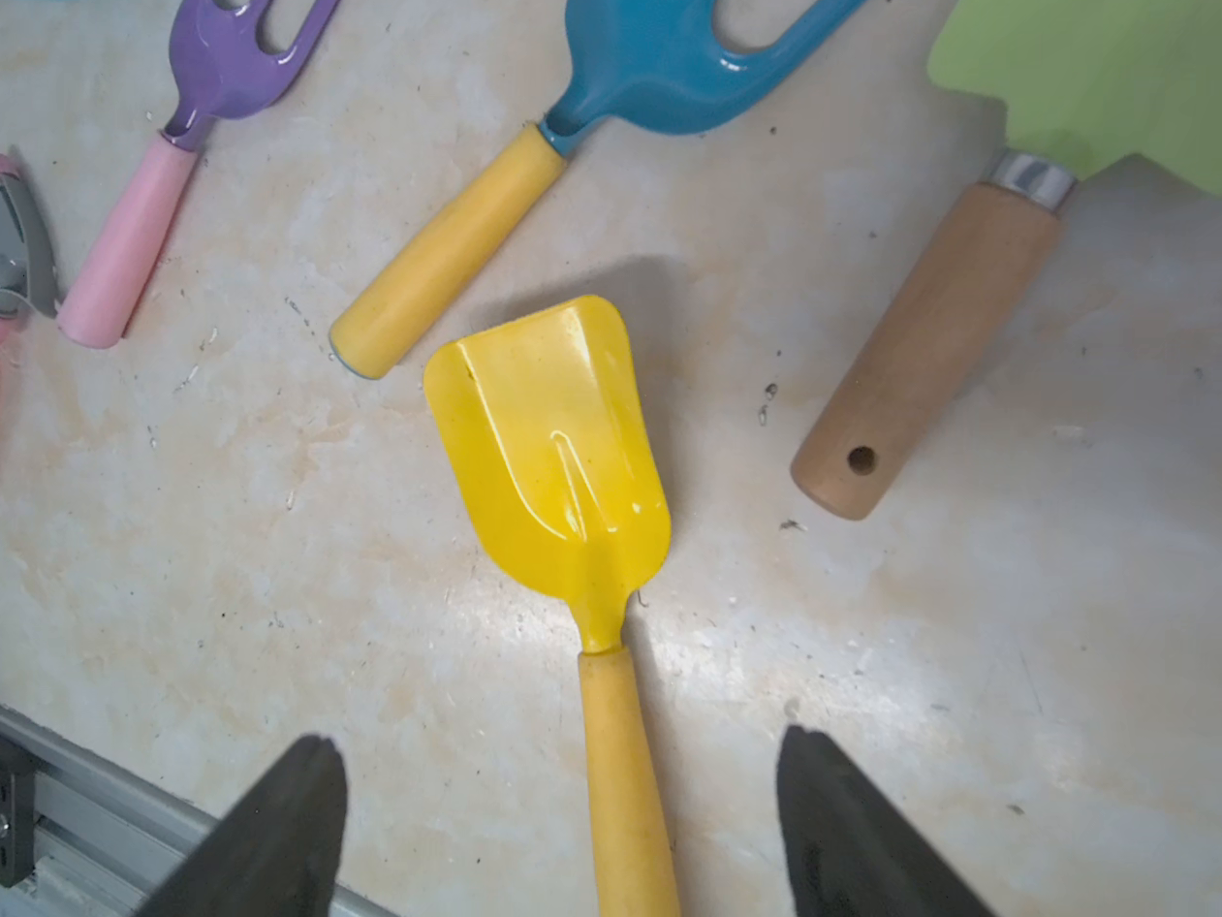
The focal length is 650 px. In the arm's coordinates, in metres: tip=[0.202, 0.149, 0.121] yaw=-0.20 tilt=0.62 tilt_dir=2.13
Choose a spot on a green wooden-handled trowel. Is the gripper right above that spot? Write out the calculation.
Green wooden-handled trowel: pixel (1156, 6)
Spot straight below the gripper: (729, 542)
Error right in the image ≈ 0.091 m
Error up in the image ≈ 0.124 m
Image right, in the arm's axes = (cos(yaw), sin(yaw)) = (cos(-0.20), sin(-0.20)) = (0.980, -0.199)
Image up, in the arm's axes = (-sin(yaw), cos(yaw)) = (0.199, 0.980)
Move = error right × image right + error up × image up = 0.091 × (0.980, -0.199) + 0.124 × (0.199, 0.980) = (0.114, 0.103) m
New position = tip + move = (0.202, 0.149) + (0.114, 0.103) = (0.316, 0.252) m
Distance to move = √(0.114² + 0.103²) = 0.154 m
Lined up (within 0.02 m)? 0.154 ≥ 0.02, so no
